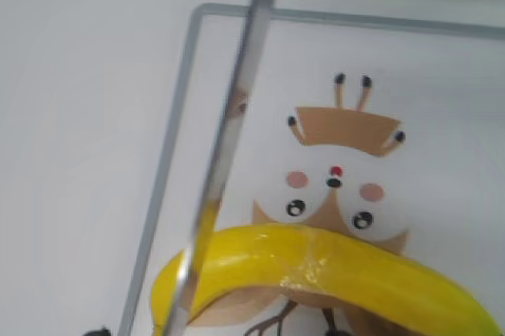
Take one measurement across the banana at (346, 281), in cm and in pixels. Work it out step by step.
Real size ≈ 13.4 cm
Opposite edges: (203, 268), (468, 292)
Size in the image = sqrt((468 - 203)^2 + (292 - 268)^2) = 266 px
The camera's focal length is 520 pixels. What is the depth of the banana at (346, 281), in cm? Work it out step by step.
Depth = focal length * real size / size in the image = 520 * 13.4 / 266 = 26.2 cm
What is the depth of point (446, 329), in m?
0.257
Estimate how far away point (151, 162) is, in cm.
33.6
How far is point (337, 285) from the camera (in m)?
0.267
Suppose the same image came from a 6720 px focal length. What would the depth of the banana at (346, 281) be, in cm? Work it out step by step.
Depth = focal length * real size / size in the image = 6720 * 13.4 / 266 = 338.5 cm
